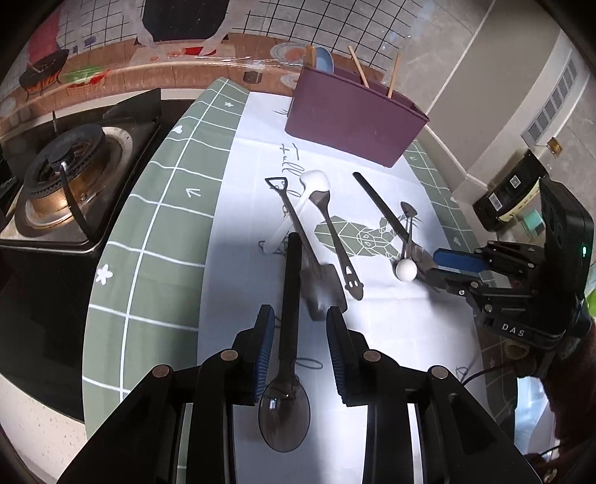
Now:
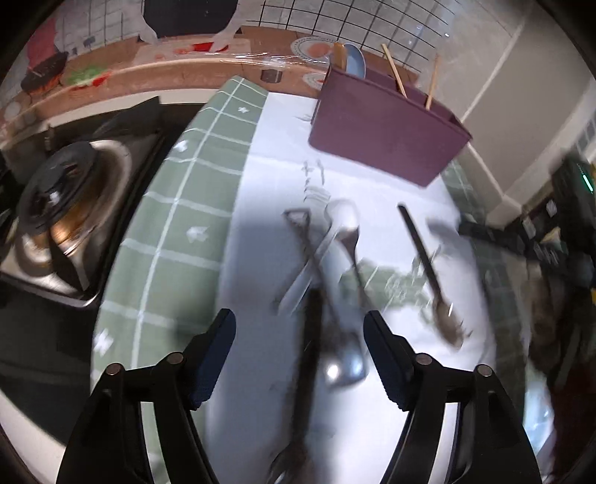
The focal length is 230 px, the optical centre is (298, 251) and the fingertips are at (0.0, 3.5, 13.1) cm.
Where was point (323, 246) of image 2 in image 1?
[300, 204]
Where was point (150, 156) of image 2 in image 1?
[150, 138]
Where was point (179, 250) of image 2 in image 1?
[177, 204]
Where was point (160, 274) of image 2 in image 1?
[160, 221]
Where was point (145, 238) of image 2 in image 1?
[148, 195]
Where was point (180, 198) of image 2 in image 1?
[178, 167]
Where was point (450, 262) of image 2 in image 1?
[416, 224]
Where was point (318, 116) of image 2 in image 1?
[293, 110]
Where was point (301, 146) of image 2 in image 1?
[278, 133]
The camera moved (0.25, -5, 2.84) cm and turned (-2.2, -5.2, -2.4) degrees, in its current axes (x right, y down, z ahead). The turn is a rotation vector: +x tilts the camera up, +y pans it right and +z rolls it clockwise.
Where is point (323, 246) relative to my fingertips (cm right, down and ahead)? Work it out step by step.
Same point in image 1: (300, 204)
Lens distortion: small
Without the rotation = (300, 204) rotated by (2.2, 5.2, 2.4) degrees = (323, 195)
Parallax in y = 195 − 246 = -51 px
Pixels from centre = 195 − 251 = -56 px
Depth = (focal length × move down − pixels from centre × move ahead) / parallax = (230 × (-5) − (-56) × 2.84) / (-51) = (-1150 − (-159.04)) / (-51) = -990.96 / (-51) = 19.4 cm
Right of the camera = (x − centre x) × depth / focal length = (323 − 298) × 19.4 / 230 = 2.1 cm
Down from the camera = (y − centre y) × depth / focal length = (246 − 251) × 19.4 / 230 = -0.4 cm
Offset = (right, down, depth) − fingertips = (2.1, -0.4, 19.4) − (0.0, 3.5, 13.1) = (2.1, -3.9, 6.3) cm
Is that point where the fingertips would close? no
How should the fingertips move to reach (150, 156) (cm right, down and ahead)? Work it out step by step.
Same point in image 1: (150, 138)
Lens distortion: too large to triangulate
Estimated depth ≈ 18.3 cm
Right of the camera ≈ -15.1 cm
Down from the camera ≈ -9.7 cm
Offset = (right, down, depth) − fingertips = (-15.1, -9.7, 18.3) − (0.0, 3.5, 13.1) = (-15.1, -13.2, 5.2) cm
Is that point where the fingertips would close? no
